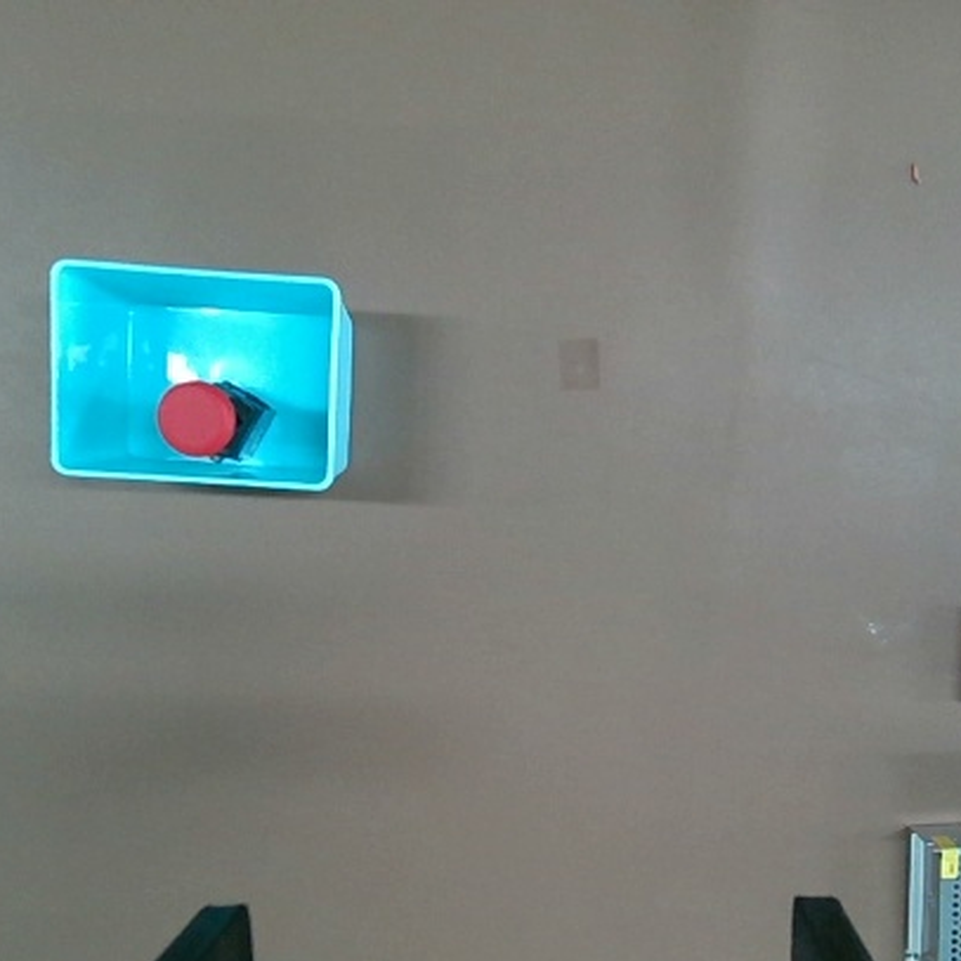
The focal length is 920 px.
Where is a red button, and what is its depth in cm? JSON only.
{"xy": [197, 414], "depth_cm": 46.0}
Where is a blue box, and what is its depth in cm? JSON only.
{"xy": [135, 329], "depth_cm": 52.8}
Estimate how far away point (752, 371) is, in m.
0.554
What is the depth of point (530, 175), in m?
0.533
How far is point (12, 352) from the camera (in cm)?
52.6
